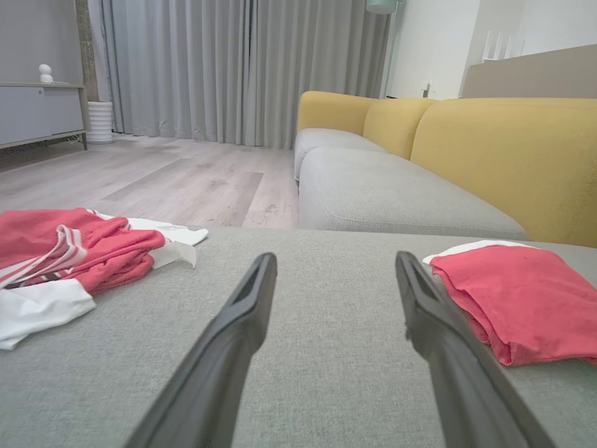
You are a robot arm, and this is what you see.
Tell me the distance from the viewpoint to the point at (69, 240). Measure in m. 0.326 m.
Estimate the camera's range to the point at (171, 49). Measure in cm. 342.7 cm.
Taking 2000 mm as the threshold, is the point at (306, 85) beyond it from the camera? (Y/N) Y.
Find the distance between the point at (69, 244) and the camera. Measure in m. 0.316 m.
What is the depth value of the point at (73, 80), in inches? 116.6 in.
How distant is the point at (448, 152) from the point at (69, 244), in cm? 133.9 cm.
